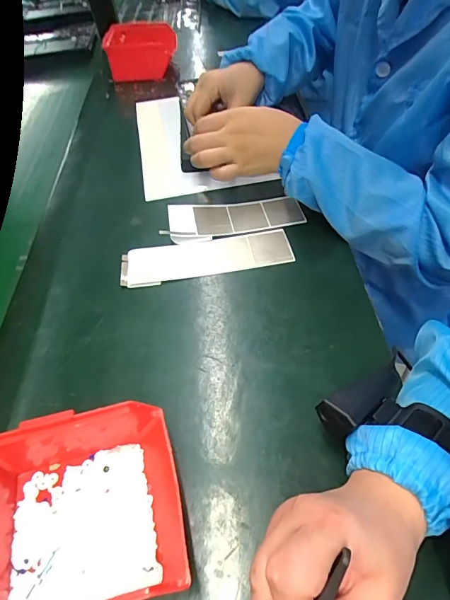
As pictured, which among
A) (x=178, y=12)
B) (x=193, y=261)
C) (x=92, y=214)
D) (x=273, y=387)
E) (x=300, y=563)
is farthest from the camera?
(x=178, y=12)

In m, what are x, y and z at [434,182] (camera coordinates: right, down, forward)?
(0.227, -0.127, 0.427)

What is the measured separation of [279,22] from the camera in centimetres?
57.4

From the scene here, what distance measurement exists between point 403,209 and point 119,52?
0.590m

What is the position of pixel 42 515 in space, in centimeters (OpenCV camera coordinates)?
(-13.8, 16.3, 29.8)

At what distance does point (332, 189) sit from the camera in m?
0.427

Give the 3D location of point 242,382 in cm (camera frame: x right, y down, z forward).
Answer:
(1.6, 7.6, 36.4)

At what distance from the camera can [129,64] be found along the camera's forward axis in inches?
28.50

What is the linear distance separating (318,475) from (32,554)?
0.217m

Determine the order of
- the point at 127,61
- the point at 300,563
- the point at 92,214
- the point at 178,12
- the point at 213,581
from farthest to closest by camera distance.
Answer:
the point at 178,12 → the point at 127,61 → the point at 92,214 → the point at 213,581 → the point at 300,563

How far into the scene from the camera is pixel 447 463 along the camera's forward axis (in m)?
0.247

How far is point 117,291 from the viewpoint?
1.440ft

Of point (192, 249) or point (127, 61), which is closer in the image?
point (192, 249)

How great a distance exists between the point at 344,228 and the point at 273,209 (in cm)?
10.3

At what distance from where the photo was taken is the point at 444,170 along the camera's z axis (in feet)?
1.324

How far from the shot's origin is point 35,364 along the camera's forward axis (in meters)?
0.381

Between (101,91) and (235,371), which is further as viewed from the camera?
(101,91)

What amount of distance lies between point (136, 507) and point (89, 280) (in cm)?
25.2

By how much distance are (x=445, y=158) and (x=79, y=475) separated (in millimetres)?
446

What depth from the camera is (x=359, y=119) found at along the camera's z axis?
0.549 metres

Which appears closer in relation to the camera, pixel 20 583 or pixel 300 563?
pixel 300 563

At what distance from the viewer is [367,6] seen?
500 millimetres

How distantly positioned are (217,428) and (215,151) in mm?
305
